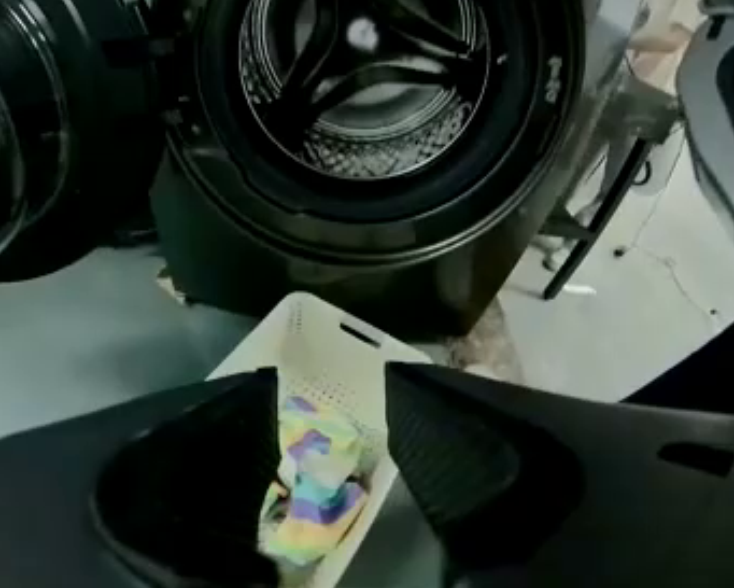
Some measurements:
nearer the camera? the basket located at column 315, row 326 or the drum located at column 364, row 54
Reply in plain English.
In the depth comparison of the basket located at column 315, row 326 and the drum located at column 364, row 54, the closer one is the drum.
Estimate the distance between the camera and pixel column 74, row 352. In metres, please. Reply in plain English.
The range from the camera to pixel column 74, row 352 is 0.514 meters.
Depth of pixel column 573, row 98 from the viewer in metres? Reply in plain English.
The depth at pixel column 573, row 98 is 0.301 meters.
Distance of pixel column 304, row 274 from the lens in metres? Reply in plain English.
The distance from the camera to pixel column 304, row 274 is 0.528 meters.
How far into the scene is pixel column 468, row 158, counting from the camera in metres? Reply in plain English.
The estimated depth of pixel column 468, row 158 from the camera is 0.380 meters.
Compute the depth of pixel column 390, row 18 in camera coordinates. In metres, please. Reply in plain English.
Pixel column 390, row 18 has a depth from the camera of 0.266 meters.
